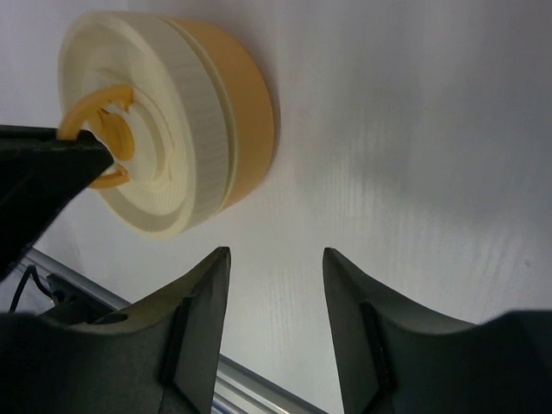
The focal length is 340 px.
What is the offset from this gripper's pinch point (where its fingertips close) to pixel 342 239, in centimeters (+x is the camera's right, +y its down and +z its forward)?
(3.9, -0.3, 4.9)

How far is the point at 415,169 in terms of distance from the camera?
0.161 m

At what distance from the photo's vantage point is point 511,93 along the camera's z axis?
0.130m

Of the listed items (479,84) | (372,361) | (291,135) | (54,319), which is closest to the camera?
(372,361)

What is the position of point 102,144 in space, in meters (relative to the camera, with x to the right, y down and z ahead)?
(-0.086, -0.032, 0.163)

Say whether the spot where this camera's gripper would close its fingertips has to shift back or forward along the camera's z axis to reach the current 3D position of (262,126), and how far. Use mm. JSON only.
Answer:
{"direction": "forward", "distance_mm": 30}

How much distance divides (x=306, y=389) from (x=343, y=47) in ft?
0.810

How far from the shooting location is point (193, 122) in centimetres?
14.3

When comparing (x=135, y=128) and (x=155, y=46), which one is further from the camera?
(x=135, y=128)

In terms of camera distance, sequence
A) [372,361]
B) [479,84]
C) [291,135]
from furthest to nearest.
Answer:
[291,135]
[479,84]
[372,361]

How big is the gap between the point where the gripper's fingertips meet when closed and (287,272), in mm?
88

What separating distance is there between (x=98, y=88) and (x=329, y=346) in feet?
0.703

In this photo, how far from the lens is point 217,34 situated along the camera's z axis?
0.171 metres

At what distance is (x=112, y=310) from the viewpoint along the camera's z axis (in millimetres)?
428

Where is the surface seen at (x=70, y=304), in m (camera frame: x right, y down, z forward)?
(-0.293, 0.131, 0.468)

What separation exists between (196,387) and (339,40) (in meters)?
0.154

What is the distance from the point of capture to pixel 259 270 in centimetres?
25.0

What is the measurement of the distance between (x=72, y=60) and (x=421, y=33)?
0.170 metres

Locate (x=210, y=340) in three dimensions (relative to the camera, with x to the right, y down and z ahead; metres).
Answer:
(-0.022, 0.041, 0.106)

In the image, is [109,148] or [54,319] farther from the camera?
[54,319]

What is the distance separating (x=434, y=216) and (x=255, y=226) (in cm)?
11.7

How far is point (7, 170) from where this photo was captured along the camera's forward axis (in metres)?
0.129

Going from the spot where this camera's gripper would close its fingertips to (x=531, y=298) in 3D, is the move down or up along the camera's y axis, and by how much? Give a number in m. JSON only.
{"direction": "down", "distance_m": 0.021}

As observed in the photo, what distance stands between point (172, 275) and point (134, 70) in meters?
0.217

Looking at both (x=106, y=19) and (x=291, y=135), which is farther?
(x=291, y=135)

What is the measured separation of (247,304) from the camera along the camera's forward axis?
273mm

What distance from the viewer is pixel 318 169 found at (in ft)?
0.627
